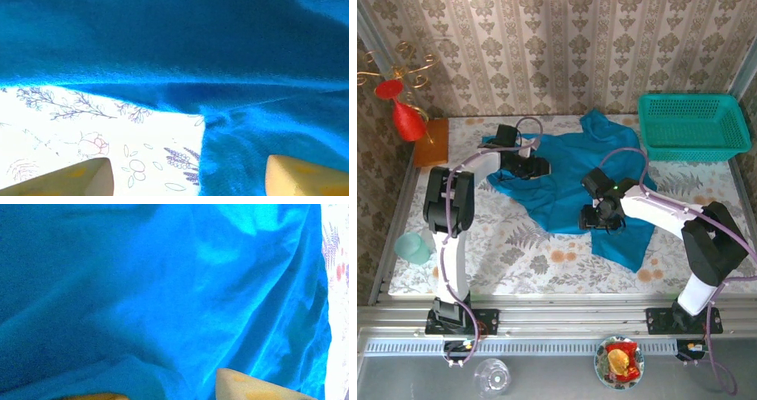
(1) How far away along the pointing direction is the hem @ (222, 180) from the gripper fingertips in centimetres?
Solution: 3.2 centimeters
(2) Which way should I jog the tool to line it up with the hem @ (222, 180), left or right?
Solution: right
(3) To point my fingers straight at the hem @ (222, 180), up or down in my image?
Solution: down
